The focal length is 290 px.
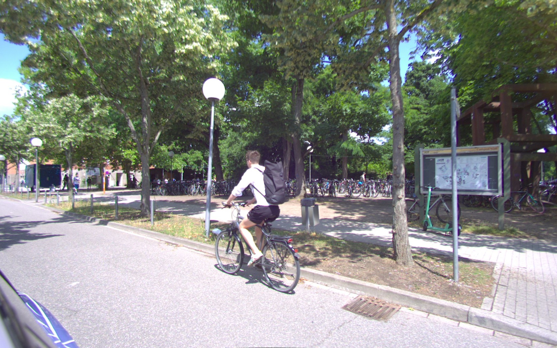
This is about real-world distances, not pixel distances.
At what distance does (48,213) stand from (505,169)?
18188 mm

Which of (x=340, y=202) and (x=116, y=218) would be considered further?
(x=340, y=202)

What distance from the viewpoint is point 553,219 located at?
26.9 feet

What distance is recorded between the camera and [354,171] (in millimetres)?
44356

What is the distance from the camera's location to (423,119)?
1321 inches

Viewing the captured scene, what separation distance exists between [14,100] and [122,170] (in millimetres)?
17786

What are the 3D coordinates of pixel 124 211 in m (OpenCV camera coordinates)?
(-6.83, 1.70, 13.26)

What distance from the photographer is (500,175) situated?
7.10 meters

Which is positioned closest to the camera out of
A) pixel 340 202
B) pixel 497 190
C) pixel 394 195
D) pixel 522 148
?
pixel 394 195

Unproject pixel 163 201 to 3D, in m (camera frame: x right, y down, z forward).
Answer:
(-7.03, 1.77, 18.39)

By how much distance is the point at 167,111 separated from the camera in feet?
41.2

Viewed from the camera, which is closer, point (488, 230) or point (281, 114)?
point (488, 230)

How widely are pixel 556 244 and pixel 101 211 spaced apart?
1576 cm

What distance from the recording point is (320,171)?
39.7 m

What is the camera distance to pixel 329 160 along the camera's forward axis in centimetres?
4147

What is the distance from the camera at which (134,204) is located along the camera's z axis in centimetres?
1666

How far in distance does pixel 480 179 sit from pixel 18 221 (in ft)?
50.5

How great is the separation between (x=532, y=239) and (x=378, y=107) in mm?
7052

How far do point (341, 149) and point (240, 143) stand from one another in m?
12.1

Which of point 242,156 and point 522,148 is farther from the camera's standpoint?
point 242,156

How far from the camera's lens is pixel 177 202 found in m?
17.8

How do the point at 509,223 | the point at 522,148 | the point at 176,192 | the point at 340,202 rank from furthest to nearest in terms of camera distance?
the point at 176,192, the point at 340,202, the point at 522,148, the point at 509,223

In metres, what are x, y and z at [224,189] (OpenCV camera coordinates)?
(-3.52, 1.13, 20.62)
